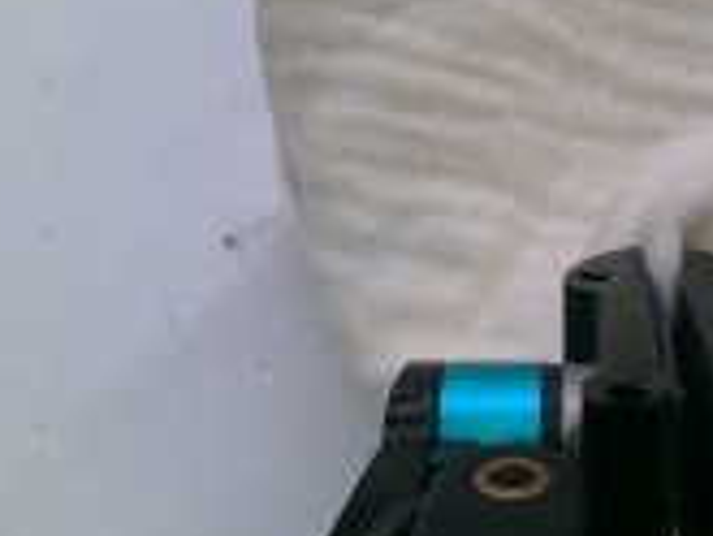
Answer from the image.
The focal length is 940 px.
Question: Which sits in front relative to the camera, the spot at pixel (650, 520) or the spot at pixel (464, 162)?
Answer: The spot at pixel (650, 520)

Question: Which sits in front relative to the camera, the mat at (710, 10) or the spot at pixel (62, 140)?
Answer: The mat at (710, 10)

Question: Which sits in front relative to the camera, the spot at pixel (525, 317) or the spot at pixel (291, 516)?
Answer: The spot at pixel (525, 317)

